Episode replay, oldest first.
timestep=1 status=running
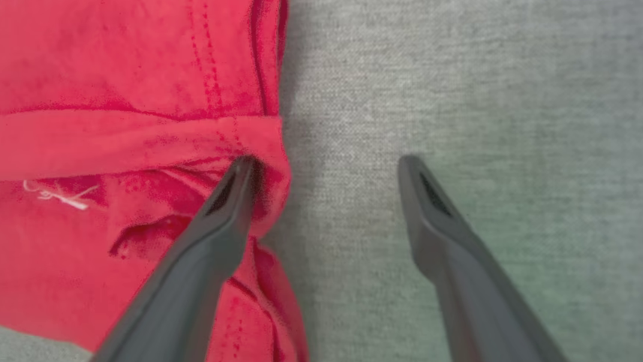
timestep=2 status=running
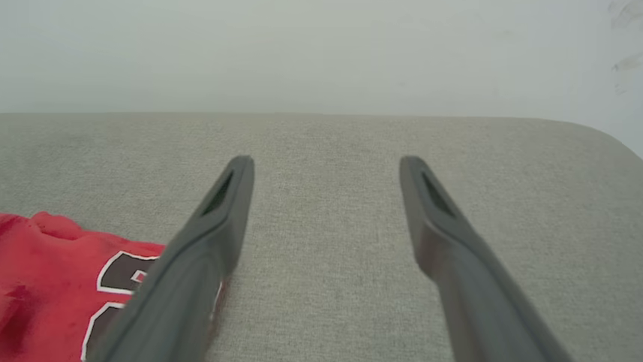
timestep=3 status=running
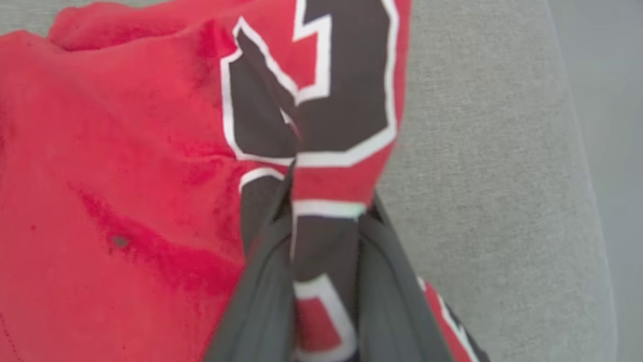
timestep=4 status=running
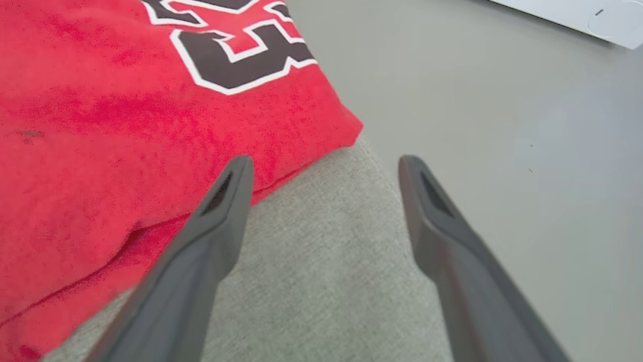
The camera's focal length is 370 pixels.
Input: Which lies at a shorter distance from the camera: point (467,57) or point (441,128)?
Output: Point (441,128).
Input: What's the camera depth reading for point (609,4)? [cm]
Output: 76.9 cm.
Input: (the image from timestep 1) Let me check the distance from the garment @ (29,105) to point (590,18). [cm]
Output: 18.0 cm.
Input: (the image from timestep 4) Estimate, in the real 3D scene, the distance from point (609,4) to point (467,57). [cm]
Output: 34.3 cm.
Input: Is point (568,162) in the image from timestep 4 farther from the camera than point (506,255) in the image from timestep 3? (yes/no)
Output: Yes.
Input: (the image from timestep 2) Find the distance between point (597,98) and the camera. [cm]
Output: 62.0 cm.
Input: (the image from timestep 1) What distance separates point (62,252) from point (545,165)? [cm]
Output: 16.2 cm.
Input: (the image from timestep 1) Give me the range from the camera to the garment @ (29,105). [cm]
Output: 12.8 cm.
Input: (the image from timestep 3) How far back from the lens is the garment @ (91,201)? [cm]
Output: 14.7 cm.
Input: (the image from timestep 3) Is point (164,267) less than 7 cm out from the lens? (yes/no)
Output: No.
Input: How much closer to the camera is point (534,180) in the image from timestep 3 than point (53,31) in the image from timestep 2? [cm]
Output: 42.7 cm.
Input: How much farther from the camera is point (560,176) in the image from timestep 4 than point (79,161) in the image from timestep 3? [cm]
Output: 53.9 cm.
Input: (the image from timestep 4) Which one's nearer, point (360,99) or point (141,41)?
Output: Point (141,41).
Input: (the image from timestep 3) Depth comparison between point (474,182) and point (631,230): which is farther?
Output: Point (631,230).
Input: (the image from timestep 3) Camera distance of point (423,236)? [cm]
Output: 20.6 cm.
